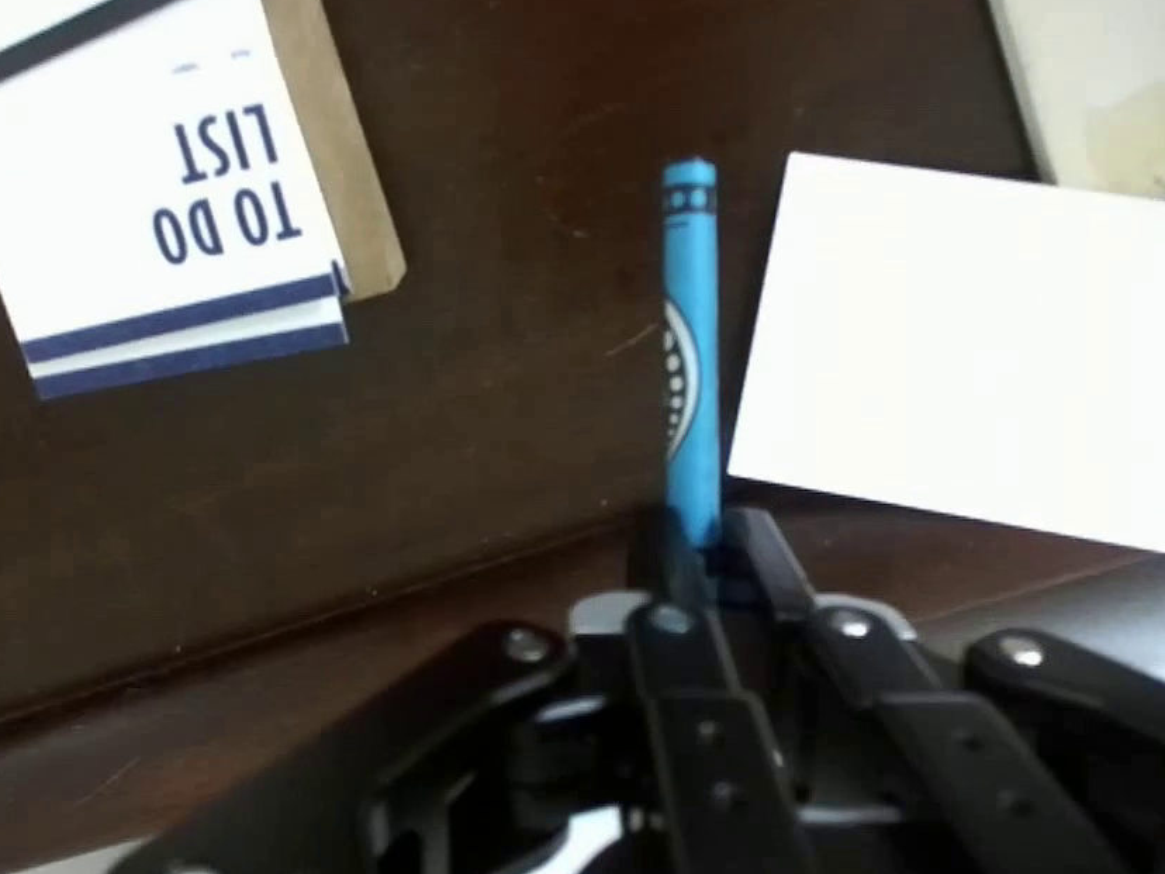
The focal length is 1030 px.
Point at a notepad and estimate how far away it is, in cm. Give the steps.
Position in the image: (1092, 365)
Opposite edges: (1052, 531), (1109, 194)
Size in the image = √((1109 − 1052)² + (531 − 194)²) = 342 px
True size ≈ 7.2 cm
Depth = focal length × true size / size in the image = 1030 × 7.2 / 342 = 21.7 cm
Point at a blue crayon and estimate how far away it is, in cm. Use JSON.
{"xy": [691, 231], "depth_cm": 16.7}
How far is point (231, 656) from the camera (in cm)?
27.9
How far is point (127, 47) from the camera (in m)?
0.193
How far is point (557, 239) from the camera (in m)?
0.228
